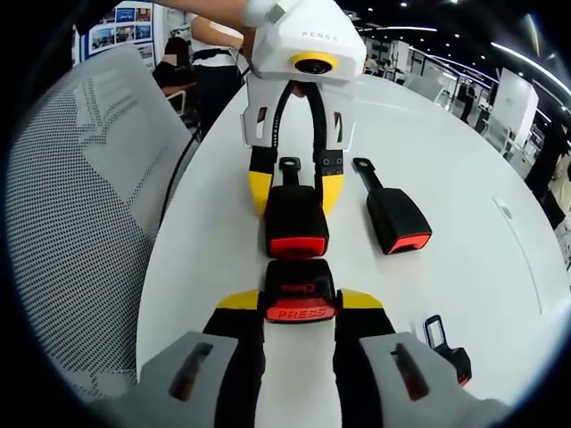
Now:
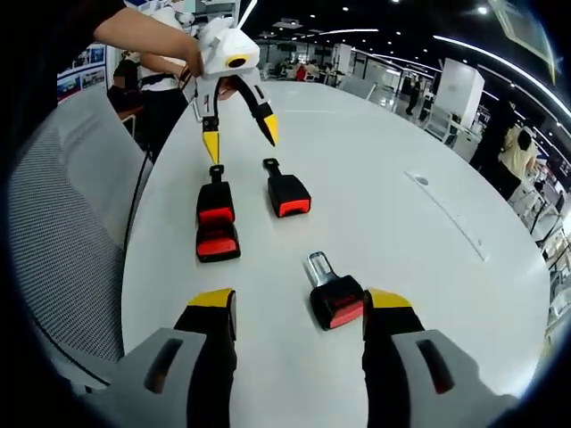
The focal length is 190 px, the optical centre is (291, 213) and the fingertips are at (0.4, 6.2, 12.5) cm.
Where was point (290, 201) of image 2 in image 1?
[407, 236]
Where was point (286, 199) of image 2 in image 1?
[402, 231]
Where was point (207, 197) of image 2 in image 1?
[281, 211]
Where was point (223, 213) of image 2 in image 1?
[313, 246]
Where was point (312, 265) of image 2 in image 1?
[427, 334]
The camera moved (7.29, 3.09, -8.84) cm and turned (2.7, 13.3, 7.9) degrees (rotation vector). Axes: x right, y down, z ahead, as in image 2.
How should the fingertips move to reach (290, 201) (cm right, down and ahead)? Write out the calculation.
Match in image 1: (407, 236)
Lens distortion: too large to triangulate
Estimated depth: about 25.3 cm
Right of the camera = (x - centre x) * depth / focal length = (290 - 291) * 25.3 / 190 = -0.1 cm
Down from the camera = (y - centre y) * depth / focal length = (201 - 213) * 25.3 / 190 = -1.6 cm
From the fingertips = (right, down, depth) - fingertips = (-0.1, -1.6, 25.3) - (0.4, 6.2, 12.5) = (-0.5, -7.8, 12.8) cm
Between the fingers? no
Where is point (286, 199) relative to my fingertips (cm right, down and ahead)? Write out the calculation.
Match in image 1: (402, 231)
Lens distortion: too large to triangulate
Estimated depth: about 25.4 cm
Right of the camera = (x - centre x) * depth / focal length = (286 - 291) * 25.4 / 190 = -0.7 cm
Down from the camera = (y - centre y) * depth / focal length = (199 - 213) * 25.4 / 190 = -1.9 cm
From the fingertips = (right, down, depth) - fingertips = (-0.7, -1.9, 25.4) - (0.4, 6.2, 12.5) = (-1.1, -8.1, 12.9) cm
Between the fingers? no
